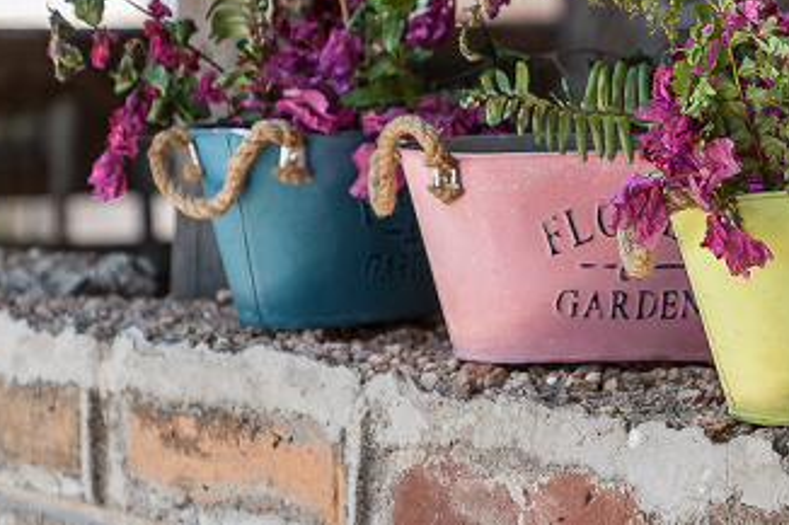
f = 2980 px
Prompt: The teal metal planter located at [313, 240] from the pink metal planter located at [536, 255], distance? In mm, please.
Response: 199 mm

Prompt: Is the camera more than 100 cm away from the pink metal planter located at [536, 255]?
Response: yes

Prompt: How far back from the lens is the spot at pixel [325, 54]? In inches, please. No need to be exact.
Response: 73 in

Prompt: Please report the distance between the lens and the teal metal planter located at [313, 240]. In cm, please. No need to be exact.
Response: 185 cm

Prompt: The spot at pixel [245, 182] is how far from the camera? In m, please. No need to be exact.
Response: 1.84 m

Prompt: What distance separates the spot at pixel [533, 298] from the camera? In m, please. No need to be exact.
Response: 1.72 m

